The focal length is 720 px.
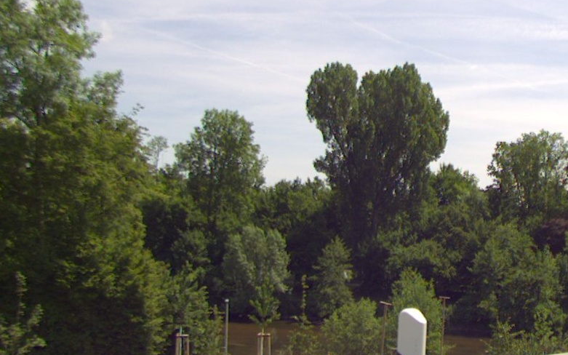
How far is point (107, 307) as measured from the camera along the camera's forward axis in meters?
39.6

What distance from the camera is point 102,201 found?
4239cm

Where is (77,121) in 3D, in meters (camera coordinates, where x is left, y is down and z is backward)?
(9.42, -2.39, -35.83)

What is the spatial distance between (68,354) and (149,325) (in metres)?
4.06

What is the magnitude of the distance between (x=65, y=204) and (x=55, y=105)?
181 inches

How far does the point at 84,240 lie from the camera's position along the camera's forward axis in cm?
3696

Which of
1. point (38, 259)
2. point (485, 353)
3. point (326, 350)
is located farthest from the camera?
point (326, 350)

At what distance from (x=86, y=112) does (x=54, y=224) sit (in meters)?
5.47

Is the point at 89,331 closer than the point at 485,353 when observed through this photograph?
No

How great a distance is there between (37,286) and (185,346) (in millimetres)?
8381

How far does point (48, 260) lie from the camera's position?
3592cm

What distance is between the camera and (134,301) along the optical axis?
120ft

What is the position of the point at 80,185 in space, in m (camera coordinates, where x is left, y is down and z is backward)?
(9.91, 0.53, -37.78)

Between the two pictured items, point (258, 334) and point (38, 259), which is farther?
point (258, 334)

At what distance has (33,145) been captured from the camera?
36.0 m

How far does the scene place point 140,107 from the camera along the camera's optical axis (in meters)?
39.2

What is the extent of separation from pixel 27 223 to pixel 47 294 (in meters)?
3.56

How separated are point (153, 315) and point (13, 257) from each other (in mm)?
7434

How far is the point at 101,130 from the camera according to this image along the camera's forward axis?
37.1 metres

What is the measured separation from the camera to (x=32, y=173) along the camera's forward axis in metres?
37.6

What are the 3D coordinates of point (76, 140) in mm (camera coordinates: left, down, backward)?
(9523, -1526, -36008)

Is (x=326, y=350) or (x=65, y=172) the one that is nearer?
(x=65, y=172)

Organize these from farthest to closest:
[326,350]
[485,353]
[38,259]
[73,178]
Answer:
[326,350]
[73,178]
[38,259]
[485,353]
